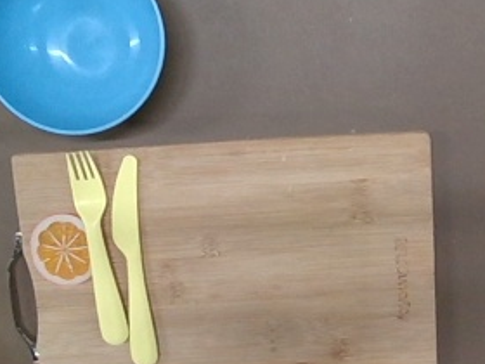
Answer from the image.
I'm trying to figure out which is smaller in real life, the orange located at (59,248) or the blue bowl located at (68,19). Which is it?
the orange

With respect to the picture, does the blue bowl located at (68,19) head down or up to reach the orange located at (59,248)?
down

Seen from the wrist camera, is moving the blue bowl located at (68,19) toward the cutting board located at (291,250) a move to the right or to the left?
right

